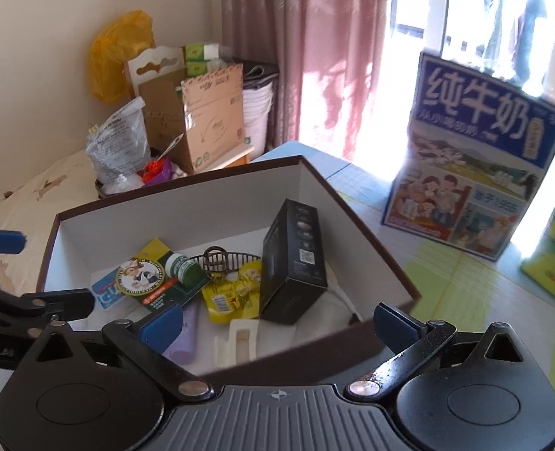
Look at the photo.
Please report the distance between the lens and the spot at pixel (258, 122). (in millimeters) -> It's roughly 1480 mm from the lens.
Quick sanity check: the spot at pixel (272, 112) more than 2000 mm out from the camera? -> no
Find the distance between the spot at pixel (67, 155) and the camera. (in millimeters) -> Around 1281 mm.
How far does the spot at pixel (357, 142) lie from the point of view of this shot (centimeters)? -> About 148.5 cm.
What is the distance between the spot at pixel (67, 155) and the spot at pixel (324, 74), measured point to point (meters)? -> Looks like 1.457 m.
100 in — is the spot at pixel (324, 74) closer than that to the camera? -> yes
